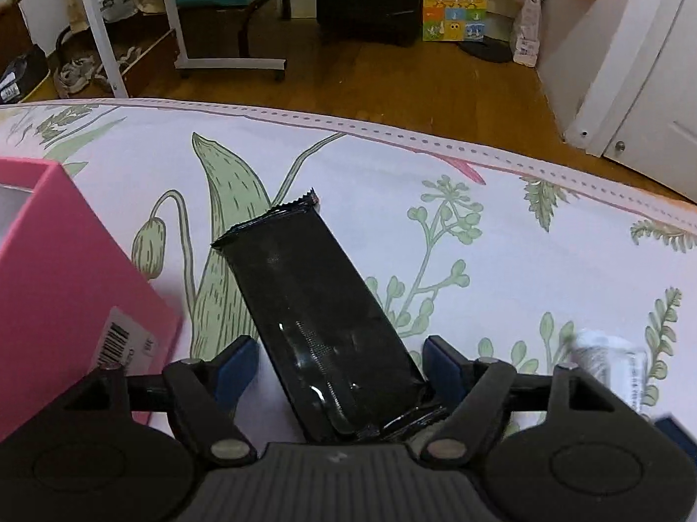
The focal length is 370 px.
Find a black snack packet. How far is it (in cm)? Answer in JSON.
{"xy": [322, 327], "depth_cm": 15.6}
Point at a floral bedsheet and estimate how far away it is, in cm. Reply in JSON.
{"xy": [529, 268], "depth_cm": 18.3}
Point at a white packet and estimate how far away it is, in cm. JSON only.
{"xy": [608, 352], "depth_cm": 14.0}
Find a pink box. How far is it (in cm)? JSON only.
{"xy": [60, 268], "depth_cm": 8.6}
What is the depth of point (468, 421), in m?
0.069
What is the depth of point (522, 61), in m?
1.177
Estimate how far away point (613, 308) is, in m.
0.167
